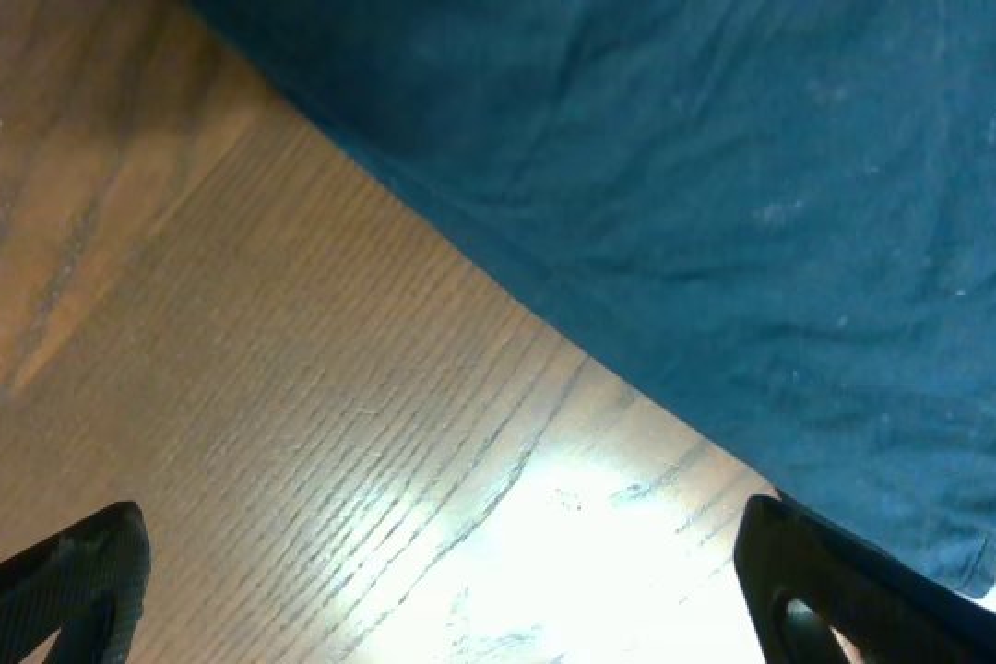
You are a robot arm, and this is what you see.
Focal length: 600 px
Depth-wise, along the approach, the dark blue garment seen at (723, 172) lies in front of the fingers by 143 mm.
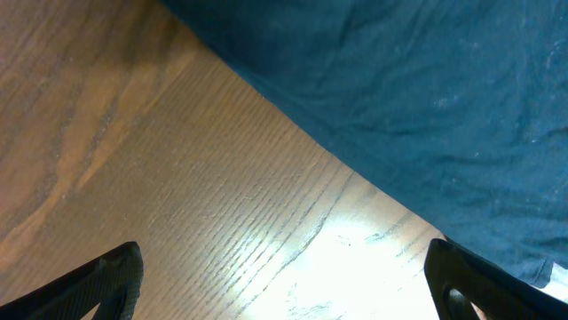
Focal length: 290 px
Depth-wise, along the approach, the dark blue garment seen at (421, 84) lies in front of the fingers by 143 mm.
